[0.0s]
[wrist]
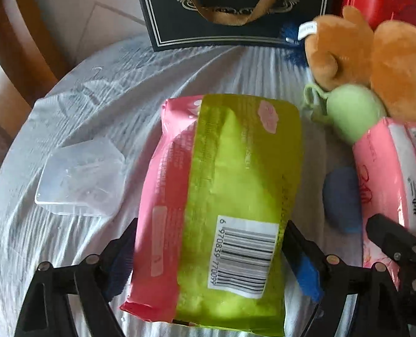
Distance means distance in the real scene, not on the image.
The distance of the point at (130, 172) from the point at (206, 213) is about 91mm.
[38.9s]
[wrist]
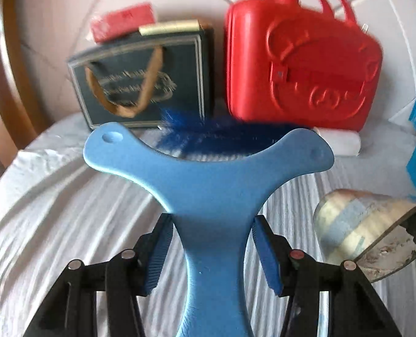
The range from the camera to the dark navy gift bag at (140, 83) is 280mm.
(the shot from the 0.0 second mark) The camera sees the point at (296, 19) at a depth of 172mm.
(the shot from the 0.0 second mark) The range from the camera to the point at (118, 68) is 237mm.
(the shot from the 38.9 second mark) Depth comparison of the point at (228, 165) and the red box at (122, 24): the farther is the red box at (122, 24).
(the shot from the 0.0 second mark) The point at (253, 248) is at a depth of 72mm.
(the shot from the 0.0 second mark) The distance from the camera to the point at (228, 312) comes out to 67mm.
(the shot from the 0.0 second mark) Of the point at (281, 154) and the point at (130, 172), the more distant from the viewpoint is the point at (130, 172).
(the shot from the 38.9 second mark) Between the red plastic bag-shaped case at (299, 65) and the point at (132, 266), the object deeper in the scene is the red plastic bag-shaped case at (299, 65).
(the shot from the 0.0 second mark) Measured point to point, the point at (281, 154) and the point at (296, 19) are 228mm apart.
